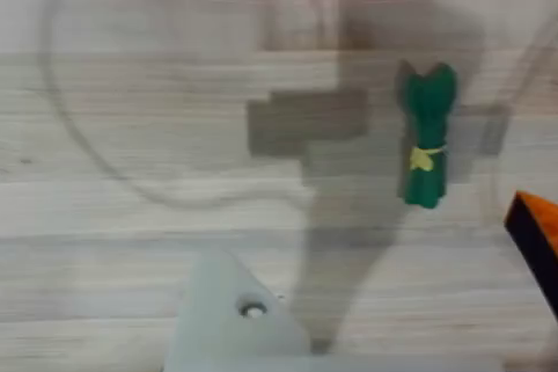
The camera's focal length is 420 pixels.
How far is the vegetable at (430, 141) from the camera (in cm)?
28.6
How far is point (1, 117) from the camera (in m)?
0.298
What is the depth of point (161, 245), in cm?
33.6
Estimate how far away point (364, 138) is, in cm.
30.9
